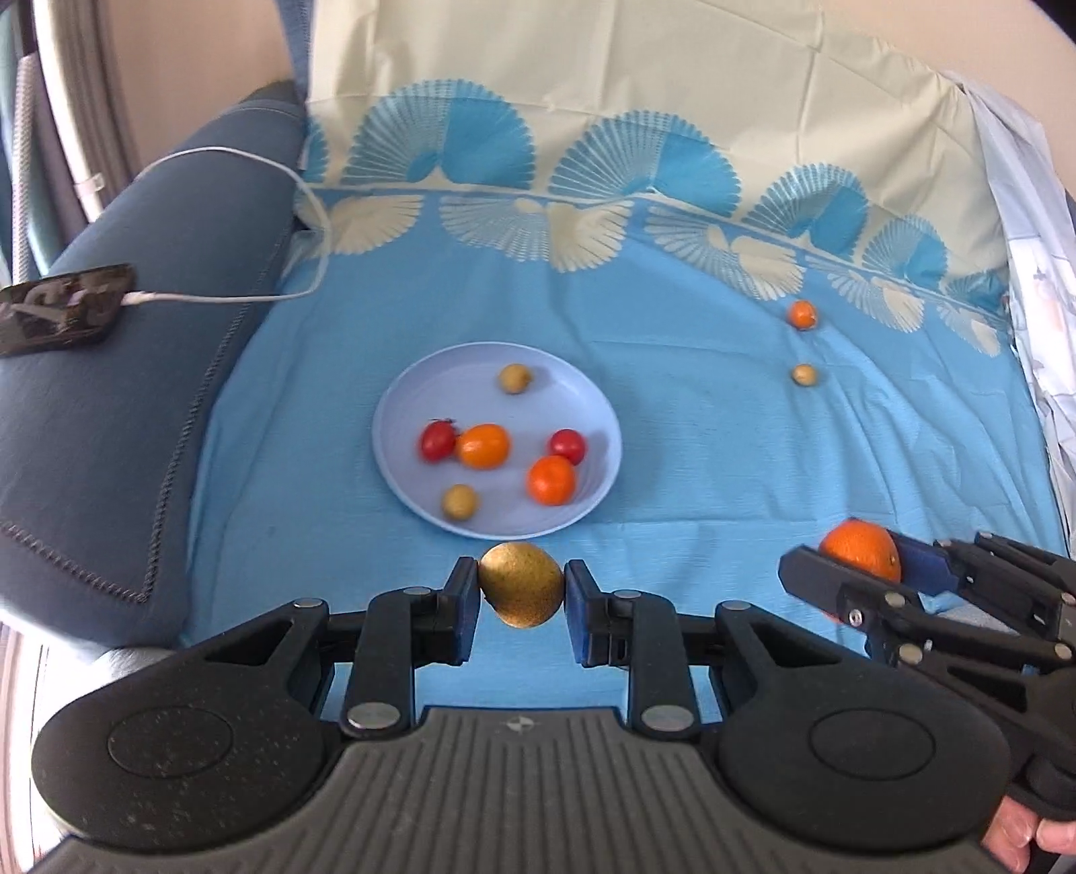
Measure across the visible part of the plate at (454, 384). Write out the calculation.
Physical size ≈ 19.4 cm
Edge pixels: (372, 441), (621, 441)
Apparent size = 621 - 372 = 249 px
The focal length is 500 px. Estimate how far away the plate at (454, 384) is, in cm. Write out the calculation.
Distance from the camera = focal length * physical size / apparent size = 500 * 19.4 / 249 = 39.0 cm
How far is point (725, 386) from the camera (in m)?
0.481
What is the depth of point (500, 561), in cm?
13.4
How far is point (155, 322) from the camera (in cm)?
28.2
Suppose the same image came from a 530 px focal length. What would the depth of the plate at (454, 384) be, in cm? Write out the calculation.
Distance from the camera = focal length * physical size / apparent size = 530 * 19.4 / 249 = 41.3 cm
